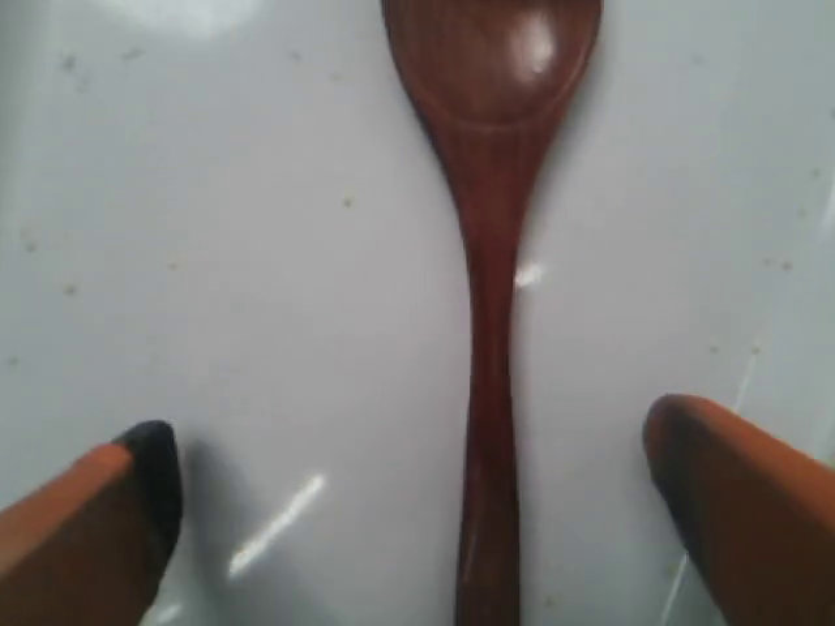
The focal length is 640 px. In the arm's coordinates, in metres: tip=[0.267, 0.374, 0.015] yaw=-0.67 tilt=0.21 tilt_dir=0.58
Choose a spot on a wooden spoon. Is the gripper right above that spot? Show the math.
Wooden spoon: at (489, 325)
Going straight down, the gripper lands at: (415, 426)
Offset right in the picture ≈ 0.012 m
Offset up in the picture ≈ 0.025 m
Picture right, in the arm's axes = (cos(yaw), sin(yaw)) = (cos(-0.67), sin(-0.67)) = (0.784, -0.621)
Picture up, in the arm's axes = (-sin(yaw), cos(yaw)) = (0.621, 0.784)
Move = offset right × picture right + offset up × picture up = 0.012 × (0.784, -0.621) + 0.025 × (0.621, 0.784) = (0.025, 0.012) m
Target = tip + move = (0.267, 0.374) + (0.025, 0.012) = (0.292, 0.386) m
Distance to move = √(0.025² + 0.012²) = 0.028 m
Lined up (within 0.02 m)? 0.028 ≥ 0.02, so no
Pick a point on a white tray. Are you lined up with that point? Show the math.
White tray: at (235, 261)
Going straight down, the gripper lands at: (415, 426)
Offset right in the picture ≈ -0.039 m
Offset up in the picture ≈ 0.035 m
Picture right, in the arm's axes = (cos(yaw), sin(yaw)) = (cos(-0.67), sin(-0.67)) = (0.784, -0.621)
Picture up, in the arm's axes = (-sin(yaw), cos(yaw)) = (0.621, 0.784)
Move = offset right × picture right + offset up × picture up = -0.039 × (0.784, -0.621) + 0.035 × (0.621, 0.784) = (-0.009, 0.052) m
Target = tip + move = (0.267, 0.374) + (-0.009, 0.052) = (0.258, 0.426) m
Distance to move = √((-0.009)² + 0.052²) = 0.053 m
Lined up (within 0.02 m)? 0.053 ≥ 0.02, so no
